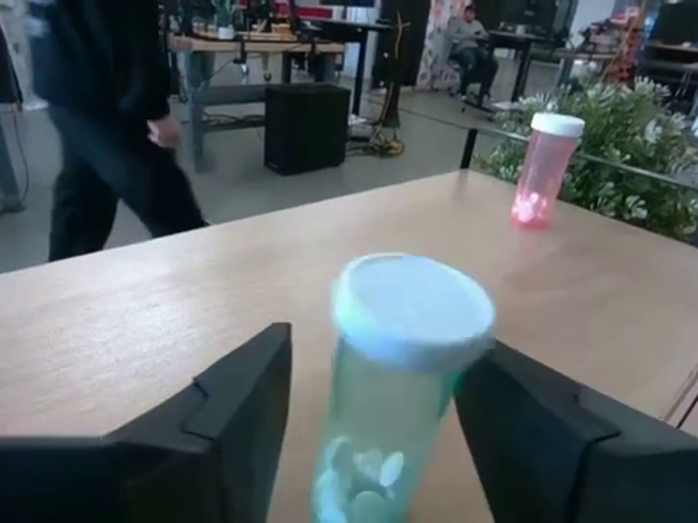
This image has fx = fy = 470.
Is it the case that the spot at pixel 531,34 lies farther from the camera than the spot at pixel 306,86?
yes
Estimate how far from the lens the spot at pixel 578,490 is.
~6 cm
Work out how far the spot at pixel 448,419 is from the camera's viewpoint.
~14 cm
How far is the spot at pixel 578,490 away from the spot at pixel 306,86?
~336 cm
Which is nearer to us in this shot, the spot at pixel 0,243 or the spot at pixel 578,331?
the spot at pixel 578,331
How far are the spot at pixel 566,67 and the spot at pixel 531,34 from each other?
~51 cm
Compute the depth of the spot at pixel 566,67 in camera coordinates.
~501 cm
